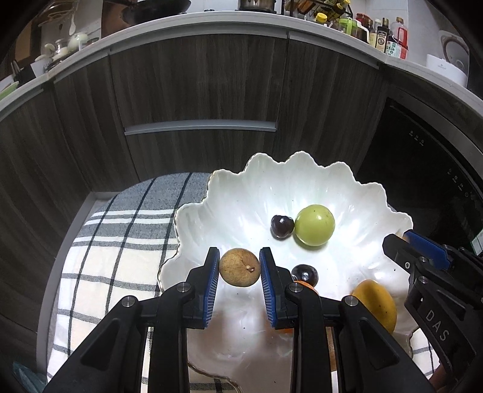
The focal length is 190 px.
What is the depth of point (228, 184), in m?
0.210
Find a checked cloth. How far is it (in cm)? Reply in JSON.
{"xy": [120, 229], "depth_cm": 22.5}
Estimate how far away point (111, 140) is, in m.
0.610
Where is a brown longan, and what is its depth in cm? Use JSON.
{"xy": [239, 267], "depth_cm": 10.4}
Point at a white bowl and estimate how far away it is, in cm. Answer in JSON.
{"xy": [228, 193], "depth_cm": 21.0}
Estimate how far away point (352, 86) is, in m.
0.460
